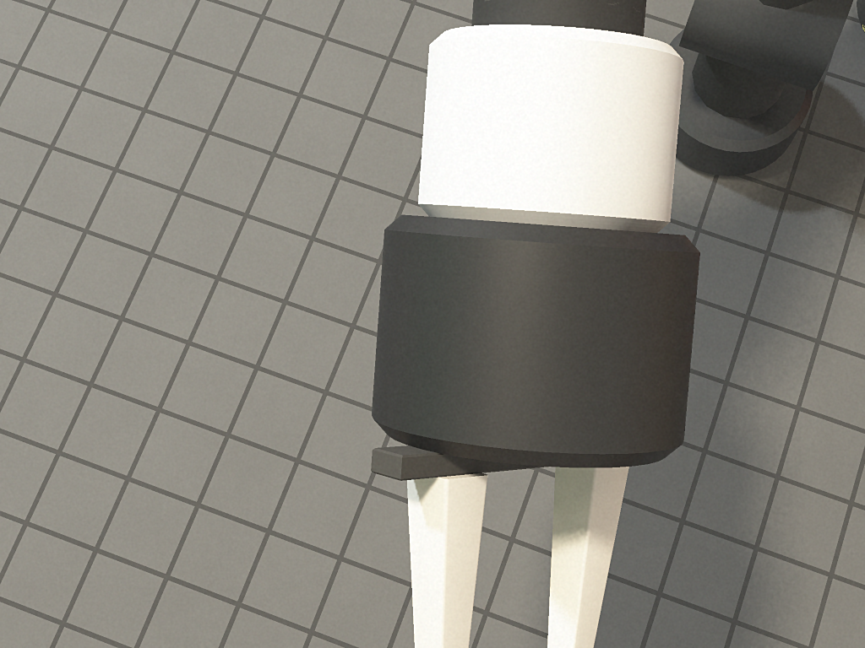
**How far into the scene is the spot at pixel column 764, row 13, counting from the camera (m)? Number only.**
0.568

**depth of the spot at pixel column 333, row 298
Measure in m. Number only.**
0.656

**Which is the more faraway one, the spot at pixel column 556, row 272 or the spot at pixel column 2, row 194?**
spot at pixel column 2, row 194

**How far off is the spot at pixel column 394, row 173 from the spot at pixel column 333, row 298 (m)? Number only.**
0.071

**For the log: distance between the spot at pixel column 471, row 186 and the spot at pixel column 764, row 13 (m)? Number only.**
0.291

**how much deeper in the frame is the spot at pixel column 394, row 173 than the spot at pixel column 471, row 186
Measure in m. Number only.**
0.352

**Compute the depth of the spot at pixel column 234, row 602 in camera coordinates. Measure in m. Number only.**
0.612

